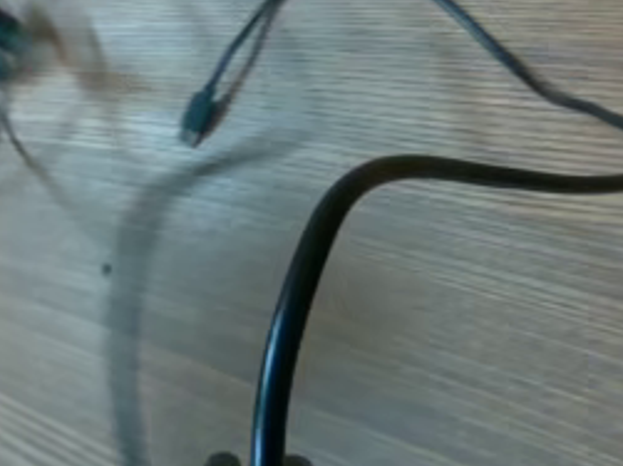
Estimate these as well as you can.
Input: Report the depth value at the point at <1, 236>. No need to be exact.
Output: 403 mm
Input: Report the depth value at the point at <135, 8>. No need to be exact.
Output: 380 mm
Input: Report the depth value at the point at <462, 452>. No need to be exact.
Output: 266 mm
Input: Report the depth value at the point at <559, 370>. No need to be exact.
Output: 255 mm
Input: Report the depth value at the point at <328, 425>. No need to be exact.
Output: 291 mm
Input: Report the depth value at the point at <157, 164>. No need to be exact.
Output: 355 mm
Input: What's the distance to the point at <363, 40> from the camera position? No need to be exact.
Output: 310 mm
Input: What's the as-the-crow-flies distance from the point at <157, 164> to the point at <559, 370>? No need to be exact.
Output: 191 mm
